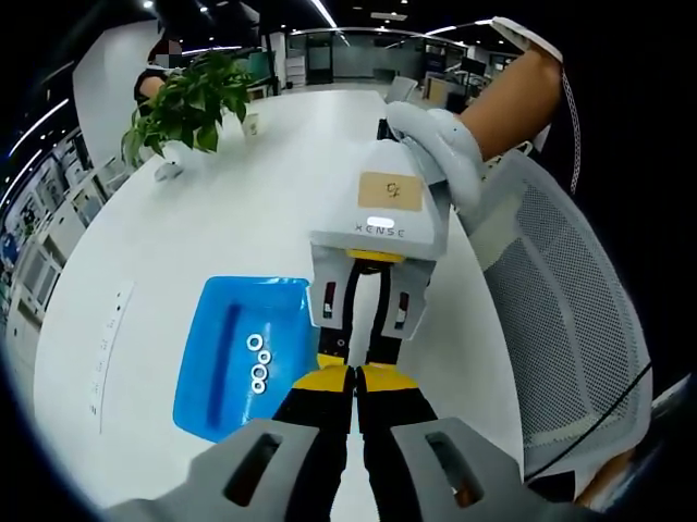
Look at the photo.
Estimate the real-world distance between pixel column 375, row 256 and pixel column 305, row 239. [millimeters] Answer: 248
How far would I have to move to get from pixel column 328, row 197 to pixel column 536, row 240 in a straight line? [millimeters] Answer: 318
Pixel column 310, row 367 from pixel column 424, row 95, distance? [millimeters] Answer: 5576
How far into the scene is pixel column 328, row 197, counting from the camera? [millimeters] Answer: 89
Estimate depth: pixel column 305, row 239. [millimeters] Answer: 331
